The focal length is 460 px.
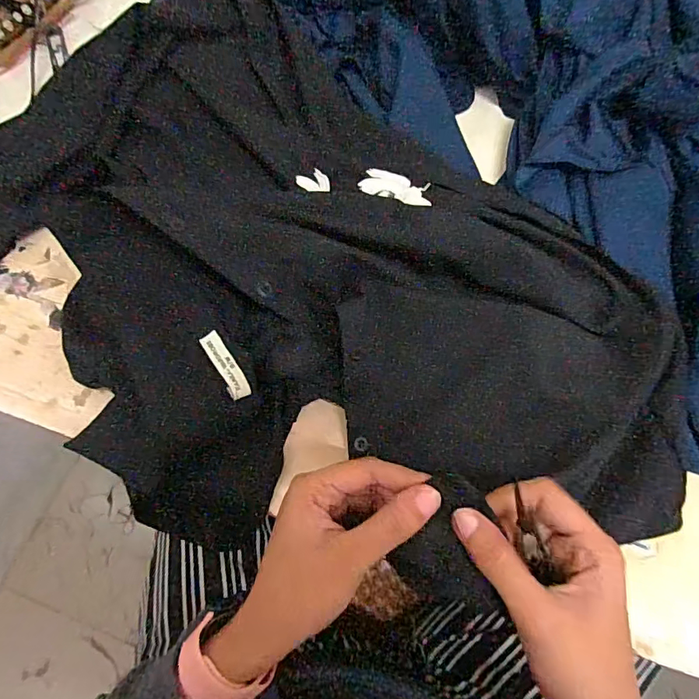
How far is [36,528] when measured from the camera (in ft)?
3.16

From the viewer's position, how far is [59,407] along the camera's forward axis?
15.43 inches

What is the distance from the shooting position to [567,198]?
17.49 inches

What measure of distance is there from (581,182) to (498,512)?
33.3 centimetres

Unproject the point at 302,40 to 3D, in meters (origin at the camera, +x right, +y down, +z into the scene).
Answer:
(-0.054, -0.351, 0.504)

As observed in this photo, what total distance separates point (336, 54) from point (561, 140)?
0.26 meters

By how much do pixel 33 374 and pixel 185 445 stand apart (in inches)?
6.44

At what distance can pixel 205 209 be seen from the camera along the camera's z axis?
1.325 ft

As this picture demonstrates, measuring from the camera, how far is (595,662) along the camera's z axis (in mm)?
238

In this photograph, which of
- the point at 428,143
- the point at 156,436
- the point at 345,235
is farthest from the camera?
the point at 428,143

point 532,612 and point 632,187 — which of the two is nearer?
point 532,612

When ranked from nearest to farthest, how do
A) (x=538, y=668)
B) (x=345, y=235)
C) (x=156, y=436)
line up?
1. (x=538, y=668)
2. (x=156, y=436)
3. (x=345, y=235)

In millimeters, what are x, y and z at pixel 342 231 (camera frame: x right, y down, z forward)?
(-7, -107, 412)

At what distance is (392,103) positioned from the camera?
49.8 cm

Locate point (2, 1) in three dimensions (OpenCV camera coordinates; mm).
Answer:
(-415, -416, 514)

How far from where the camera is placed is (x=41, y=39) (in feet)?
1.79

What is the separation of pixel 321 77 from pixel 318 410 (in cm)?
37.0

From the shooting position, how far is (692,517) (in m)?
0.37

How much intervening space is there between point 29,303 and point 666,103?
0.63 meters

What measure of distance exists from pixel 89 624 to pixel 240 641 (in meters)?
0.96

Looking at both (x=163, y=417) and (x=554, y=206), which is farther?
(x=554, y=206)

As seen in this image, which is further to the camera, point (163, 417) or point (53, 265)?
point (53, 265)

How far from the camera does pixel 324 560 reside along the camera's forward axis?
0.27 m
